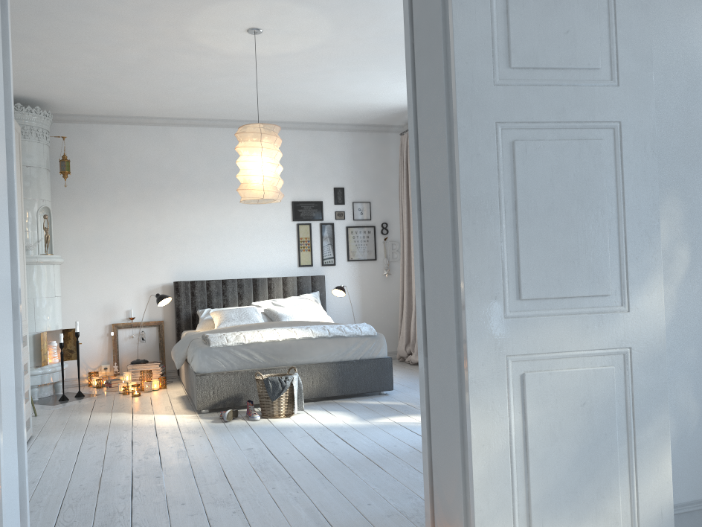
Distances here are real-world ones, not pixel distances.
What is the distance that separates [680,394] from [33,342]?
18.2 ft

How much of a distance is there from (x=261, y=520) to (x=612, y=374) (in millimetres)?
1613

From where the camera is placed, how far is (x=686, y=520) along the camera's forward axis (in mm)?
2311

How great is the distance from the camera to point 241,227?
7461 millimetres

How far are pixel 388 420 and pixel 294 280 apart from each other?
10.1ft

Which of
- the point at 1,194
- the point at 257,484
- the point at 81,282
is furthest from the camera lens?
the point at 81,282

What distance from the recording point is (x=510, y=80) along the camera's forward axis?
6.71 ft

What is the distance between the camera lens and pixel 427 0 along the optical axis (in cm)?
218

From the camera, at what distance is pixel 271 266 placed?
7.55m

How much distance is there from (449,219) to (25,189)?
529 cm

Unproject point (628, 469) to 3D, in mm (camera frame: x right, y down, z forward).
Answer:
(882, 653, 2083)

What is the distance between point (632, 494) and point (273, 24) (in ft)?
12.5

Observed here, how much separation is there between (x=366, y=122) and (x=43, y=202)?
142 inches

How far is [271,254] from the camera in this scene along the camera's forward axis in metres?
7.56

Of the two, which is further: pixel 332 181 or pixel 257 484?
pixel 332 181

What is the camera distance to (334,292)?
23.8 feet

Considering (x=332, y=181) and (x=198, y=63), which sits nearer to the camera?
(x=198, y=63)

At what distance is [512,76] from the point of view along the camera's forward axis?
6.73 feet

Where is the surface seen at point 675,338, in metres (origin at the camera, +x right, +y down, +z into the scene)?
(1.15, 0.27, 2.34)

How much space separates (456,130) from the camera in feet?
6.60

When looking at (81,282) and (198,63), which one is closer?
(198,63)

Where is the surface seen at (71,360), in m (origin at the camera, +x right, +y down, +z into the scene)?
(-2.90, 1.01, 6.87)

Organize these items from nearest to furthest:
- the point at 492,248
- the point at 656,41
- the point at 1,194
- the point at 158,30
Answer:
the point at 1,194
the point at 492,248
the point at 656,41
the point at 158,30
